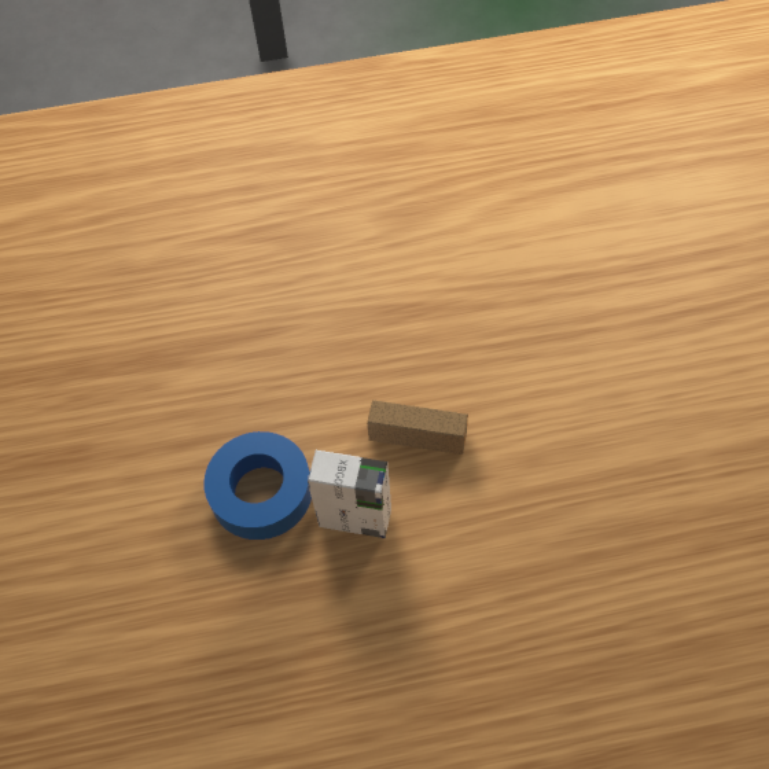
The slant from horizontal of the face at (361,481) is 2°.
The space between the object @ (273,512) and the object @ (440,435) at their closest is 42 mm.
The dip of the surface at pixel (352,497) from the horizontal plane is 90°.
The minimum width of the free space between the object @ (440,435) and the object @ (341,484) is 42 mm.
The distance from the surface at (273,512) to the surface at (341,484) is 62 mm.
